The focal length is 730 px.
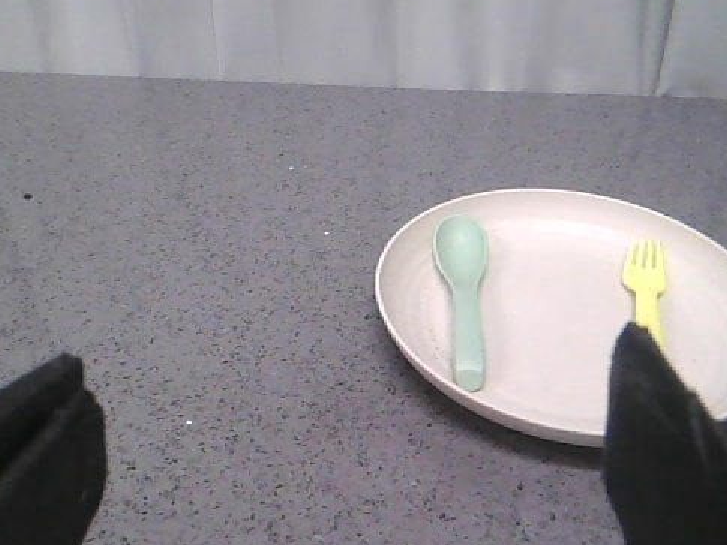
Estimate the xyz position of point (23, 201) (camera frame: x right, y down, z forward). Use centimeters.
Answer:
(-25.5, -5.4, 55.8)

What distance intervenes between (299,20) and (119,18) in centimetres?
17.9

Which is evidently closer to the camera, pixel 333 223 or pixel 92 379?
pixel 92 379

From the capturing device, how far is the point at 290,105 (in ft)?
2.321

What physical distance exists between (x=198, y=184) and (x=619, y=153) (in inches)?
14.00

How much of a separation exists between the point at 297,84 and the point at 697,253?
0.437 metres

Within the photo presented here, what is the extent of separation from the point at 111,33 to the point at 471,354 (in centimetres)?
53.8

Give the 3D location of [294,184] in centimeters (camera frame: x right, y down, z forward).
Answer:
(-5.5, -7.0, 58.1)

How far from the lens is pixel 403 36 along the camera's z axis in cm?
71.6

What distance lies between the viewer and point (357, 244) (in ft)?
1.687

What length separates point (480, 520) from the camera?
33.5 cm

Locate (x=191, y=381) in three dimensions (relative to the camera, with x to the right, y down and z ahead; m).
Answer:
(-0.094, 0.059, 0.405)

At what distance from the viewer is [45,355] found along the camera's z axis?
420mm

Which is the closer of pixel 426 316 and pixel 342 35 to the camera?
pixel 426 316

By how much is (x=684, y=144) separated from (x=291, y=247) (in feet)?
1.214

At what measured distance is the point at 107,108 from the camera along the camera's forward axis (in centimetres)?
69.8

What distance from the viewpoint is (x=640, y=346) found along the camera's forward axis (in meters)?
0.097

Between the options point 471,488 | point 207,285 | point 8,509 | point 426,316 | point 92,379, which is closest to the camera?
point 8,509

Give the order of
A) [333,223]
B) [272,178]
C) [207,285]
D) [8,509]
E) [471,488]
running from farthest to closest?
[272,178]
[333,223]
[207,285]
[471,488]
[8,509]

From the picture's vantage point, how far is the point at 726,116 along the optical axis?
691 mm

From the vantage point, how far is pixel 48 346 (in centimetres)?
42.8

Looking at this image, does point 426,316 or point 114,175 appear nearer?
point 426,316

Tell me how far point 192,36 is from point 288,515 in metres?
0.541
